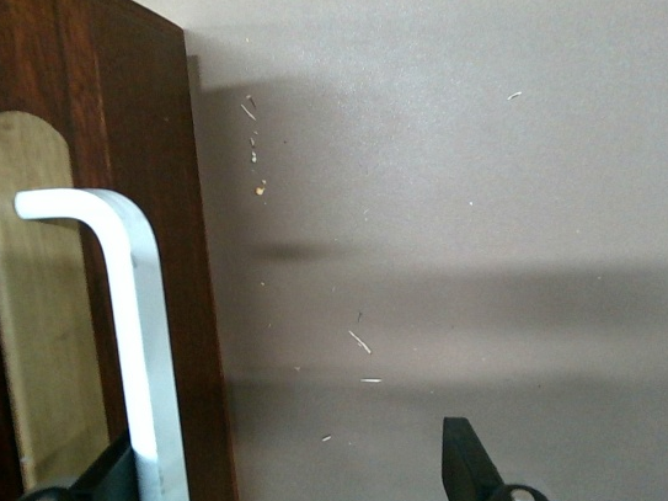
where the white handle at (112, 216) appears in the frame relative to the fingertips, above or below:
above
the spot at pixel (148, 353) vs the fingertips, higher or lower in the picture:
higher
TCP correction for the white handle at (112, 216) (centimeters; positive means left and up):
[+4.5, +7.4]
